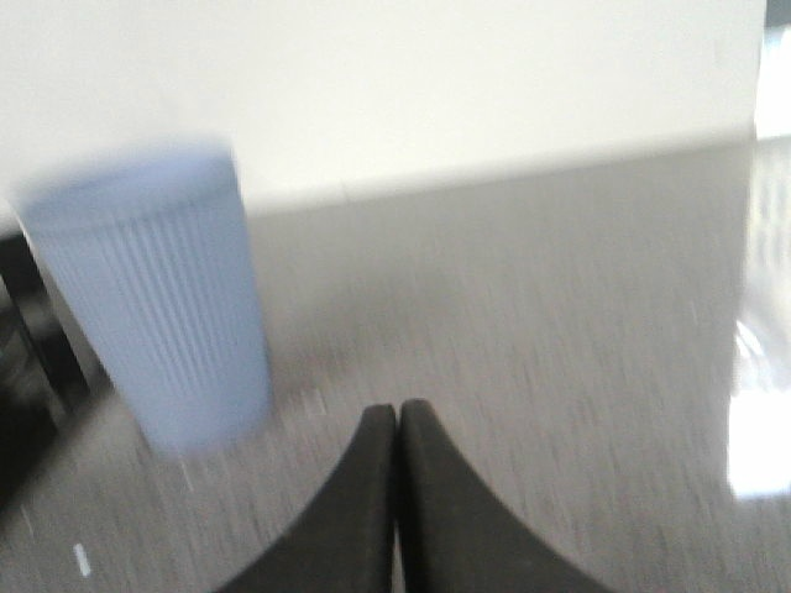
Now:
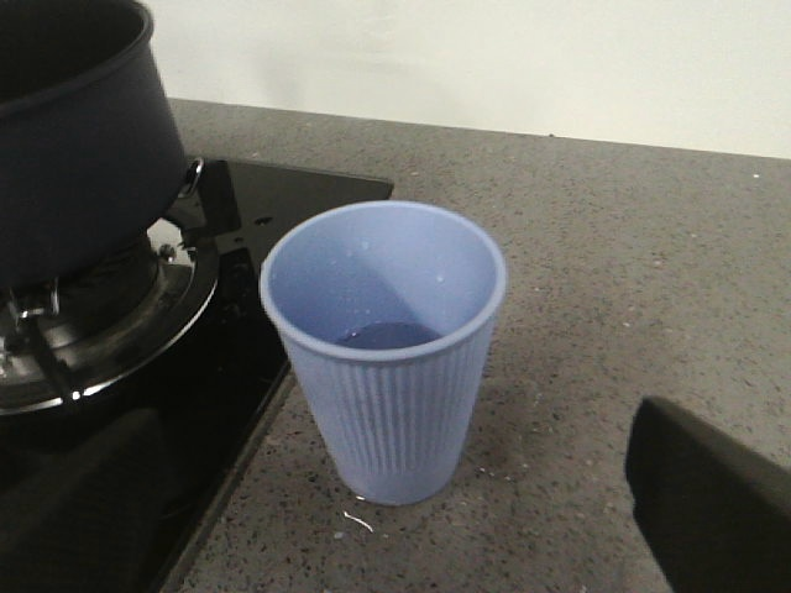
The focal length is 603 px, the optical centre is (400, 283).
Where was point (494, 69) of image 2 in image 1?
[282, 154]
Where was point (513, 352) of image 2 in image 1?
[319, 324]
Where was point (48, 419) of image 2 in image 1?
out of view
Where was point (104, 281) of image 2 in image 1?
out of view
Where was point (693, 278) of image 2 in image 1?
[463, 252]
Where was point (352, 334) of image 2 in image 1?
hidden
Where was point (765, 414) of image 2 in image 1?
[524, 310]
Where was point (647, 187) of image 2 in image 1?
[422, 212]
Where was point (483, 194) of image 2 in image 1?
[289, 242]
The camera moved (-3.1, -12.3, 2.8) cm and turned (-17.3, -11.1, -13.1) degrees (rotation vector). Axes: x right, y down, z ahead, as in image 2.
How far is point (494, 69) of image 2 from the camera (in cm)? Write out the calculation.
Same point in image 1: (282, 154)
Lens distortion: small
Corrected for the turn = (282, 154) rotated by (17.3, 11.1, 13.1) degrees = (451, -65)
Disparity in y = -65 − 69 = -134 px
Pixels from centre = -65 − 283 = -348 px
Depth = (focal length × move down − pixels from centre × move ahead) ÷ disparity = (603 × (-12.3) − (-348) × 2.8) ÷ (-134) = (-7416.9 − (-974.4)) ÷ (-134) = -6442.5 ÷ (-134) = 48.1 cm
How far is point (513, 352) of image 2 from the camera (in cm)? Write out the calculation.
Same point in image 1: (319, 324)
Lens distortion: small
Corrected for the turn = (319, 324) rotated by (17.3, 11.1, 13.1) degrees = (450, 134)
Disparity in y = 134 − 352 = -218 px
Pixels from centre = 134 − 283 = -149 px
Depth = (focal length × move down − pixels from centre × move ahead) ÷ disparity = (603 × (-12.3) − (-149) × 2.8) ÷ (-218) = (-7416.9 − (-417.2)) ÷ (-218) = -6999.7 ÷ (-218) = 32.1 cm
